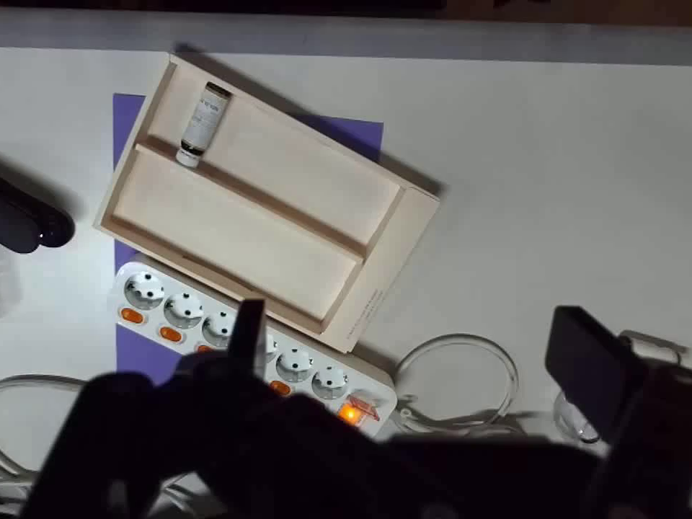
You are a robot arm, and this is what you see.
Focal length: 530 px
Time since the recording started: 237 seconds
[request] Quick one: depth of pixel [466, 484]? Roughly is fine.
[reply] Approximately 85 mm.
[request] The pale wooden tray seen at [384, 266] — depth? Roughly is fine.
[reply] Roughly 528 mm from the viewpoint.
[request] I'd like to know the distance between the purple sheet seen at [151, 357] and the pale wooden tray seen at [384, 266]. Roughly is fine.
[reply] I get 275 mm.
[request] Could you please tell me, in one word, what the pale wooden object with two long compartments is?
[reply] Tray
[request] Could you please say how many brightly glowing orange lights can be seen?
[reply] Just one
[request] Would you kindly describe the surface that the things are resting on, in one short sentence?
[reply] They are resting on a plain, whitish surface.
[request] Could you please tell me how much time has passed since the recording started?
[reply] 237 seconds have passed since the recording started.
